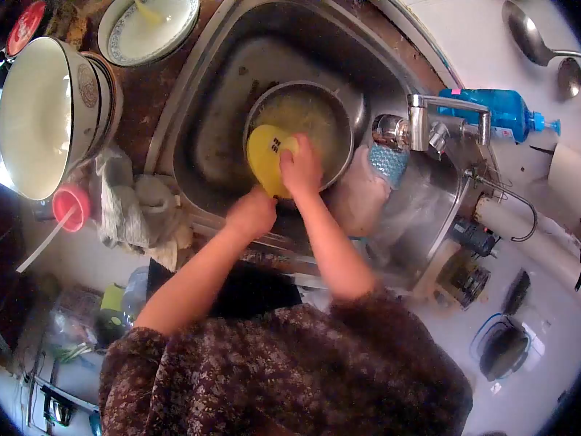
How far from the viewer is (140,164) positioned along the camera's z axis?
0.803ft

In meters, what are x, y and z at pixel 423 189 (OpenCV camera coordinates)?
(0.400, -0.080, 0.583)

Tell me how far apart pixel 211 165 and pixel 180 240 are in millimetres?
206

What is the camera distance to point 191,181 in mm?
427

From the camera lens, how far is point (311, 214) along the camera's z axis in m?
0.36

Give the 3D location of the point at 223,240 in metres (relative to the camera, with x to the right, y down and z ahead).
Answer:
(-0.084, 0.029, 0.275)

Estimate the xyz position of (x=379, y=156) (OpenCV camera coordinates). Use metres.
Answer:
(0.181, -0.122, 0.414)

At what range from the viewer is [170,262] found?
291 mm

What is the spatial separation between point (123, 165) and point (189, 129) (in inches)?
7.72

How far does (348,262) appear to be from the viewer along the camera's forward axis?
339 mm

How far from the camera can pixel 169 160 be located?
26.7 cm

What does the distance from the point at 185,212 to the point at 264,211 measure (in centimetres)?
11.8

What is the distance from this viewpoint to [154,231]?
0.26m

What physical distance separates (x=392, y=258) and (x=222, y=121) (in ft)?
1.96

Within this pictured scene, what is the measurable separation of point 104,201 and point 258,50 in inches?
16.40

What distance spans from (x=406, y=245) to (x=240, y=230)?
53.8cm

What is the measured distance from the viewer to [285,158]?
371 mm

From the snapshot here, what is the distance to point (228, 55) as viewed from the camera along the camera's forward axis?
0.36 meters
